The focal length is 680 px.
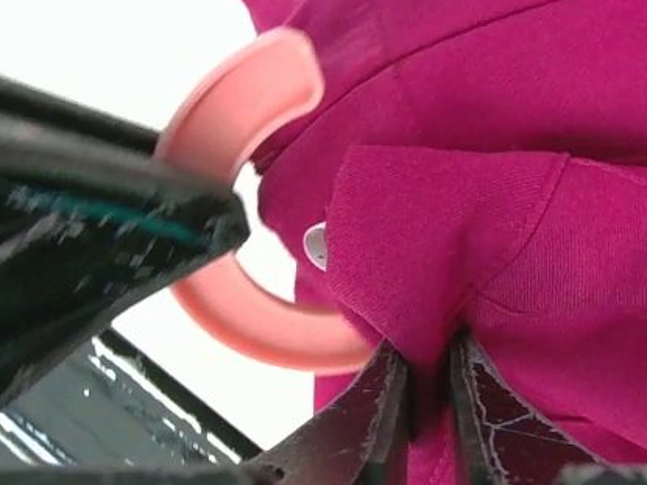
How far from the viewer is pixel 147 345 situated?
30.0cm

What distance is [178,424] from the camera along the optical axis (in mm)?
299

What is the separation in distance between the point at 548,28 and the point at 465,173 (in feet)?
0.122

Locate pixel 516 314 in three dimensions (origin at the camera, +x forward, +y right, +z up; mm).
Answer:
(133, 40, -15)

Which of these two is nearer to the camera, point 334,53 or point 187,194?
point 187,194

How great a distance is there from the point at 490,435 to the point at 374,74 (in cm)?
8.4

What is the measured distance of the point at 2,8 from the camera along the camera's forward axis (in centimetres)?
30.6

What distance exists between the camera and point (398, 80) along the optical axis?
14.1 cm

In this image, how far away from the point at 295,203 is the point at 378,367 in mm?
44

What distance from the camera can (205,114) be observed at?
0.132 metres

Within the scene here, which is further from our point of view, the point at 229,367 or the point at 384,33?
the point at 229,367

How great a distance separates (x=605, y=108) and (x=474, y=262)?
4.4 centimetres

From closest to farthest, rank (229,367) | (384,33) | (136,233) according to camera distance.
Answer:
1. (136,233)
2. (384,33)
3. (229,367)

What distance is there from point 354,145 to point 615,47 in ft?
0.192

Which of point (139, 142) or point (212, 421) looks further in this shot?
point (212, 421)

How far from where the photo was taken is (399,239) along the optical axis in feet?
0.424

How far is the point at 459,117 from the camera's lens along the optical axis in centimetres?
14.0

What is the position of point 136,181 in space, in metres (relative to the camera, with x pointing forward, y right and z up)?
(0.117, -0.030, 0.010)

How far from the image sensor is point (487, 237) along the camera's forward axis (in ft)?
0.425

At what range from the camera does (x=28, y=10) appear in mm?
300

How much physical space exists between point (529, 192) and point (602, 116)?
0.026 metres

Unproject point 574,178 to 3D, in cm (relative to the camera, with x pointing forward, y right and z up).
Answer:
(12.6, 4.9, 1.3)

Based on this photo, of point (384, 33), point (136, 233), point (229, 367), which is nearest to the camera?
point (136, 233)
